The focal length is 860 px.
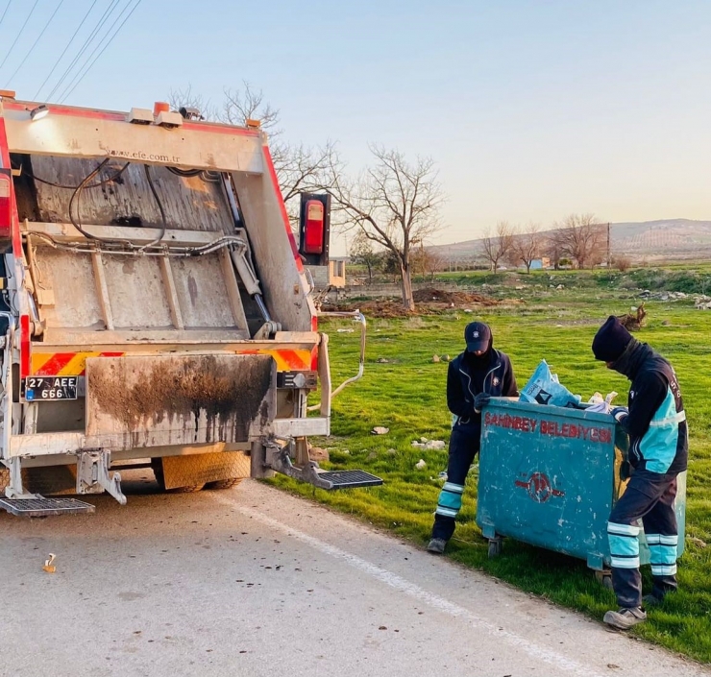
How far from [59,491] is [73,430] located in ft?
2.24

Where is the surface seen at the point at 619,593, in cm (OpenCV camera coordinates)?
(137, 132, 446)

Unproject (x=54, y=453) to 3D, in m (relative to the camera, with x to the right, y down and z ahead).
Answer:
(-1.88, 0.72, 5.39)

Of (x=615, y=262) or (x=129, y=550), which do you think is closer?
(x=129, y=550)

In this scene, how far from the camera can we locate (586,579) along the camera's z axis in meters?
4.98

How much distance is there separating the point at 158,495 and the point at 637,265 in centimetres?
6235

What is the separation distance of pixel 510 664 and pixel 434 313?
27138 millimetres

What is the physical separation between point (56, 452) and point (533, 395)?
9.94 ft

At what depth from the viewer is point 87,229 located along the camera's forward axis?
6.46 meters

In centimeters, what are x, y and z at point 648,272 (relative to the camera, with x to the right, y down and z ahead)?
(1563, -354, 4600)

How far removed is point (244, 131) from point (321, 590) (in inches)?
141

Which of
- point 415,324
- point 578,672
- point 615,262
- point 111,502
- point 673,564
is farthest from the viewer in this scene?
point 615,262

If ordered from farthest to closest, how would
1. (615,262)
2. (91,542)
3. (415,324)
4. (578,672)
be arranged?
1. (615,262)
2. (415,324)
3. (91,542)
4. (578,672)

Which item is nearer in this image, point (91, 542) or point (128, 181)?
point (91, 542)

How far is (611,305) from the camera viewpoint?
31.2 metres

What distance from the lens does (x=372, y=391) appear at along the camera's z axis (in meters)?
12.6

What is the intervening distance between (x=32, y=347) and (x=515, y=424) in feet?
9.95

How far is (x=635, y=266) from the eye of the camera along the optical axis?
6266 centimetres

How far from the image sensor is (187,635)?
4.14m

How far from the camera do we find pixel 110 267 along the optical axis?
6.49 meters

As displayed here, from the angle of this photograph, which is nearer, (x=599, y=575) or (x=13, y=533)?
(x=599, y=575)

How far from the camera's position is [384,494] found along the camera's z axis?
23.7ft

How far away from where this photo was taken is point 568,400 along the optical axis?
17.7 feet
